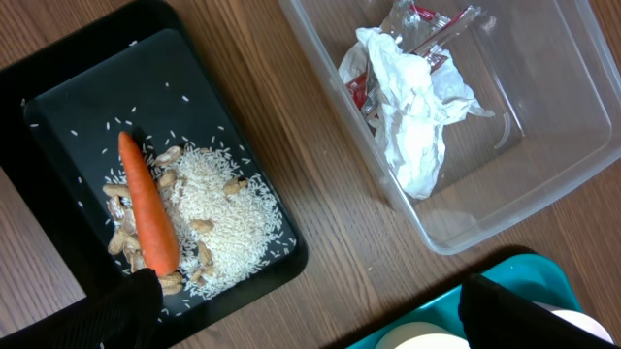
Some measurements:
Looking at the carrot @ (146,213) and the tub @ (456,241), what sits nearer the lens is the tub.
Looking at the spot at (591,89) and the spot at (515,32), what sits nearer the lens is the spot at (591,89).
Looking at the wrapper @ (364,92) and the spot at (329,66), what sits nearer the lens is the spot at (329,66).
From where the picture was taken, the black tray @ (58,87) is about 29.0 centimetres away.
